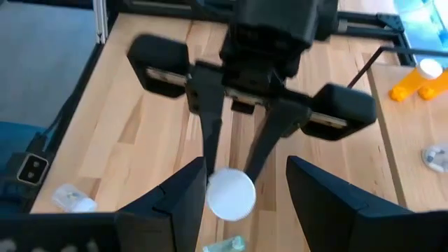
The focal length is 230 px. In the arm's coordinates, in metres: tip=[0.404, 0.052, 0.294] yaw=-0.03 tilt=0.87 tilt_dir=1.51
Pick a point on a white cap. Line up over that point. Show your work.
White cap: pixel (231, 194)
Spot straight below the gripper: (246, 176)
Offset right in the picture ≈ -0.008 m
Offset up in the picture ≈ -0.009 m
Picture right, in the arm's axes = (cos(yaw), sin(yaw)) = (cos(-0.03), sin(-0.03)) = (1.000, -0.030)
Picture up, in the arm's axes = (-sin(yaw), cos(yaw)) = (0.030, 1.000)
Move = offset right * picture right + offset up * picture up = -0.008 * (1.000, -0.030) + (-0.009) * (0.030, 1.000) = (-0.008, -0.009) m
Target = tip + move = (0.404, 0.052) + (-0.008, -0.009) = (0.396, 0.043) m
Length of the move = sqrt((-0.008)^2 + (-0.009)^2) = 0.012 m
Lined up before moving (within 0.02 m)? 0.012 < 0.02, so yes
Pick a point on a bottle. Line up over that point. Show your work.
Bottle: pixel (428, 70)
Spot straight below the gripper: (246, 176)
Offset right in the picture ≈ 0.238 m
Offset up in the picture ≈ 0.159 m
Picture right, in the arm's axes = (cos(yaw), sin(yaw)) = (cos(-0.03), sin(-0.03)) = (1.000, -0.030)
Picture up, in the arm's axes = (-sin(yaw), cos(yaw)) = (0.030, 1.000)
Move = offset right * picture right + offset up * picture up = 0.238 * (1.000, -0.030) + 0.159 * (0.030, 1.000) = (0.243, 0.152) m
Target = tip + move = (0.404, 0.052) + (0.243, 0.152) = (0.647, 0.204) m
Length of the move = sqrt(0.243^2 + 0.152^2) = 0.287 m
Lined up before moving (within 0.02 m)? 0.287 >= 0.02, so no
